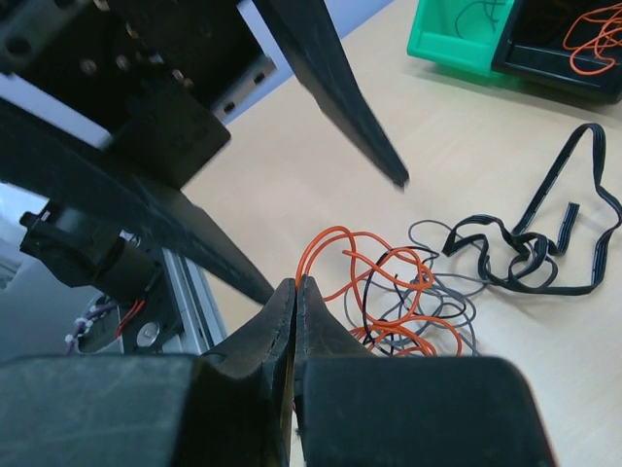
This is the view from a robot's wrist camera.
> is pixel (106, 217) more distant from the lens than pixel (561, 334)
Return a boolean.
false
> Is it more than 90 mm from the camera to pixel (583, 446)? Return a boolean.
true
> Depth reading at pixel (432, 219) (millimeters)?
346 mm
> Give me the depth of pixel (31, 337). Report lengths in millimeters.
525 mm
> What's the camera's distance to pixel (323, 61) (millimeters)?
135 mm
> i need the depth for pixel (329, 190)
Report lengths in millimeters.
431 mm
> how far is pixel (432, 219) from pixel (583, 446) in real life
Report lengths in millimeters.
193 mm
> Compute the norm of the vector from pixel (561, 334) to pixel (31, 337). Report lengths in millimeters.
623 mm
